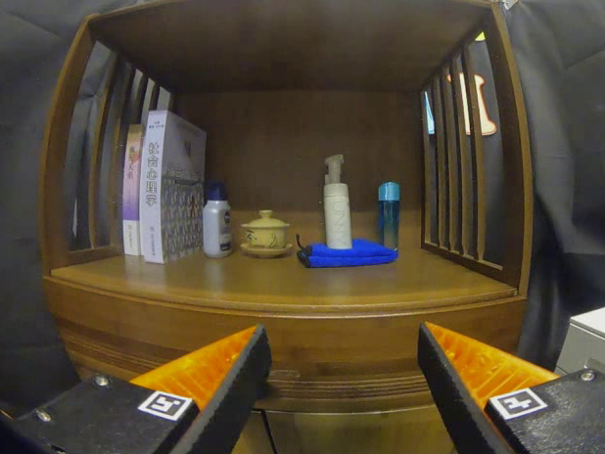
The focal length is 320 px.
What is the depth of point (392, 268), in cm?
43.7
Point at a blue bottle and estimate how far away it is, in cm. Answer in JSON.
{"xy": [388, 192], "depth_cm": 53.7}
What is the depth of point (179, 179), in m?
0.46
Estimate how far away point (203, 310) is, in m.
0.26
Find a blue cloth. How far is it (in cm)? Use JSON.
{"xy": [318, 255], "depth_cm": 45.5}
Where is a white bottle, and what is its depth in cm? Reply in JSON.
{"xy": [336, 190], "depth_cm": 55.1}
